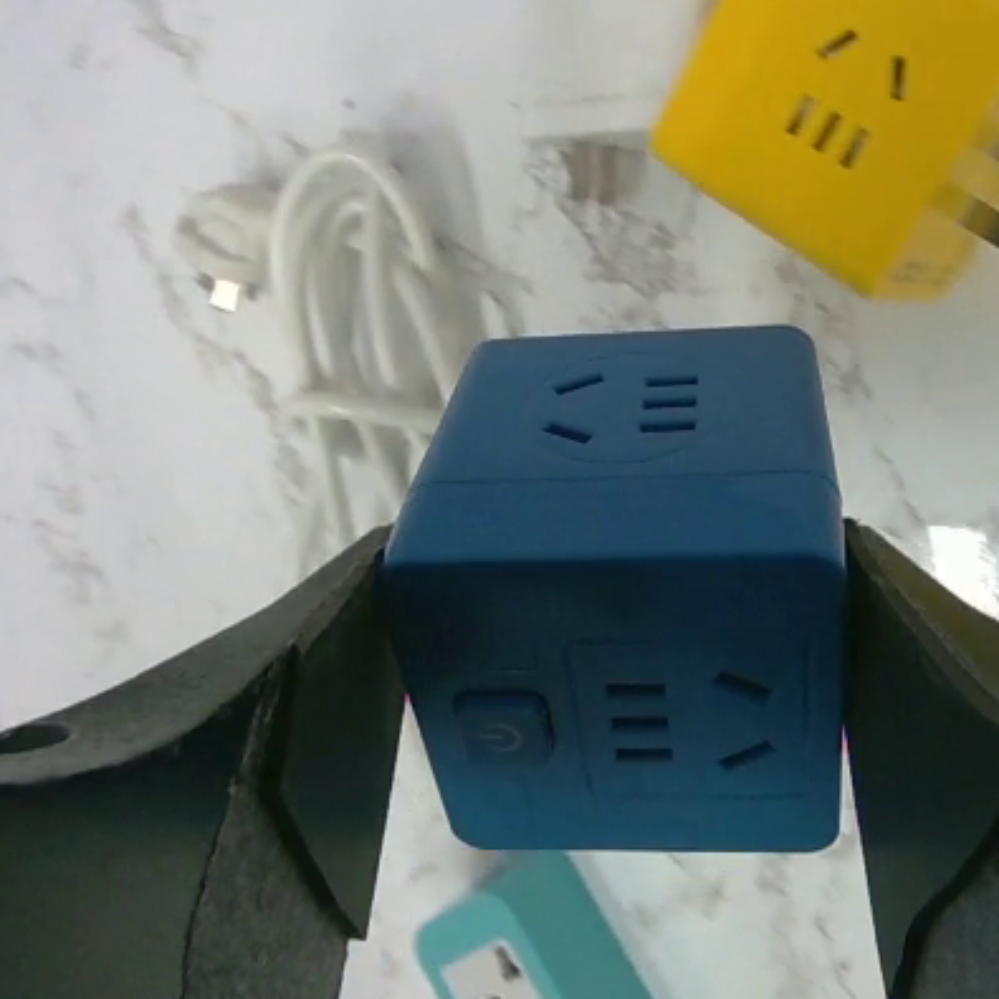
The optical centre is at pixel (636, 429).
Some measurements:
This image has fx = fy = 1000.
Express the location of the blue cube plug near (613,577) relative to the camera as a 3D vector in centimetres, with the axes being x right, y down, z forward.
(-0.3, 1.8, 12.0)

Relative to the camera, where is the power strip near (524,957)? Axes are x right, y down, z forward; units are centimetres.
(-3.3, 15.5, 28.8)

